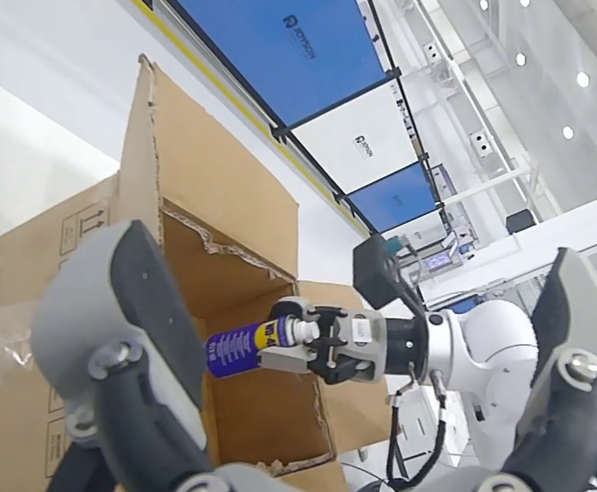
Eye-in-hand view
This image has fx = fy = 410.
**What's the z-distance of the spot at (527, 103) from the camera? I need it in m. Tell me briefly.**
8.03m.

**From where this photo was taken, how far away is the can located at (240, 347)? I need it in m. Answer in a sentence.**
The depth is 0.42m.

**Looking at this photo, what's the depth of the spot at (276, 379)? I need it in m. Answer in a sentence.**
Its depth is about 0.53m.

**Which is closer to the camera if you compare the spot at (263, 34) and the spot at (369, 198)? Answer in a sentence.**
The spot at (263, 34) is the nearer one.

